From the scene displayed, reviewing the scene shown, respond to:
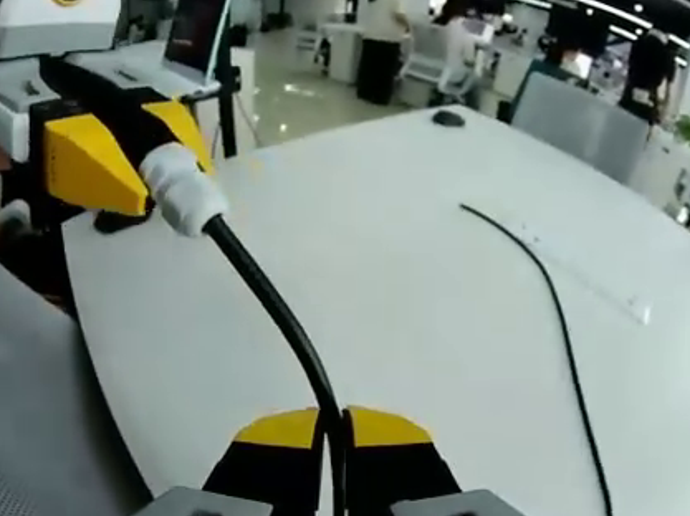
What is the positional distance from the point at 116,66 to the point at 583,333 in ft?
1.74

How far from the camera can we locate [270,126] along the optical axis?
8.953 feet

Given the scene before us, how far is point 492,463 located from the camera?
25.2cm

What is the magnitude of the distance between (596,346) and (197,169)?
473 millimetres

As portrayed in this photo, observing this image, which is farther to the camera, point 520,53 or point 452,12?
point 520,53

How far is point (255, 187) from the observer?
554 millimetres

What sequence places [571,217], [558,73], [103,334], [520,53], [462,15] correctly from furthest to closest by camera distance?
[520,53]
[462,15]
[558,73]
[571,217]
[103,334]

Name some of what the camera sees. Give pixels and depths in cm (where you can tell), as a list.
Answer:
- black rubbery cable [275,305]
- glossy plastic gland [181,191]: 9.5 cm

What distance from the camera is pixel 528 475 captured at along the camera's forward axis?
0.789 ft

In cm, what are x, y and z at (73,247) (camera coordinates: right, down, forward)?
(-39.3, -1.1, 39.8)

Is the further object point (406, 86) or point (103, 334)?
point (406, 86)

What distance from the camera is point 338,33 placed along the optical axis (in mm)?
3434

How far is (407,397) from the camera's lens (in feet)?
0.99

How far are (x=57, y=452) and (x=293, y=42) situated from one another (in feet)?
17.64

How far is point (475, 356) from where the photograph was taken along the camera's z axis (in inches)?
13.50

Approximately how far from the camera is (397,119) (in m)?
0.89

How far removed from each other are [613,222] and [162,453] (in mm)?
870

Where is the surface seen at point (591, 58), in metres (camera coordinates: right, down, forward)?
(2.396, -1.828, 2.300)
